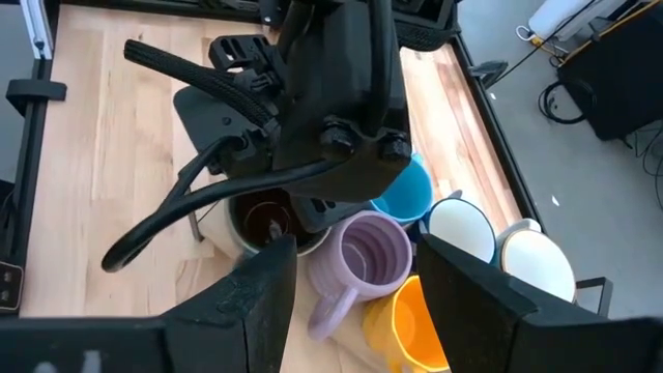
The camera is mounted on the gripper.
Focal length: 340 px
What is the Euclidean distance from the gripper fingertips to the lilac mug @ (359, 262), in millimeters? 297 millimeters.
